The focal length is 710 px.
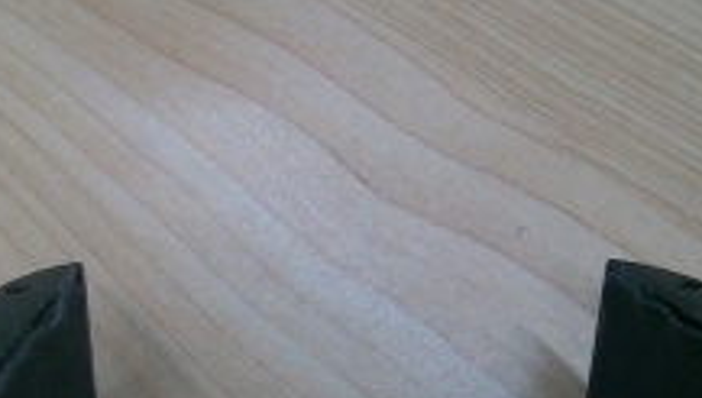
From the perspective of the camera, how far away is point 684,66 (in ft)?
0.478

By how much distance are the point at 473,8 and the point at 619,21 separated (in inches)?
1.16

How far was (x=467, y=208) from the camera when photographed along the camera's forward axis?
0.123 meters

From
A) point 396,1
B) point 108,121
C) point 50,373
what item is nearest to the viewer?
point 50,373

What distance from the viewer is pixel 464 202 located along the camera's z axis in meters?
0.124

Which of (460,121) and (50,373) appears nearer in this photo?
(50,373)

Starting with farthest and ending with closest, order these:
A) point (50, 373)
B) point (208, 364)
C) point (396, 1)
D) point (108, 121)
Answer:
1. point (396, 1)
2. point (108, 121)
3. point (208, 364)
4. point (50, 373)

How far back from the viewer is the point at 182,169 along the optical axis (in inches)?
4.83

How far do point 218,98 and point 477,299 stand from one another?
0.060 meters

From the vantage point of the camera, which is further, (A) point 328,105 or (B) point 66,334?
(A) point 328,105

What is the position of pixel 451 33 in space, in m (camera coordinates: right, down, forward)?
(0.020, -0.033, 0.146)

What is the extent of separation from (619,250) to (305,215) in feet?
0.171

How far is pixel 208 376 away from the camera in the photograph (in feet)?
0.335

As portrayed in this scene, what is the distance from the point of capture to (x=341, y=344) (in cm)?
10.7

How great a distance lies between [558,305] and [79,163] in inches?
3.32

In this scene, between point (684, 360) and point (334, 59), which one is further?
point (334, 59)

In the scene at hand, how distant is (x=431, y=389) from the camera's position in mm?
104

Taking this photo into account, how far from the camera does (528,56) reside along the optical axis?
0.473 feet

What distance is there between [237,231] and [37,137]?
1.66 inches

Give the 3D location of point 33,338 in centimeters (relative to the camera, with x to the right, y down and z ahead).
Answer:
(-3.2, 1.4, 6.8)

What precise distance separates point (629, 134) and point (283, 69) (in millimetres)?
65

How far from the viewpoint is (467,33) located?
0.147 meters

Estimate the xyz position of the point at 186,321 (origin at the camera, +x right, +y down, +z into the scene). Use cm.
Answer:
(-2.6, 1.9, 10.7)
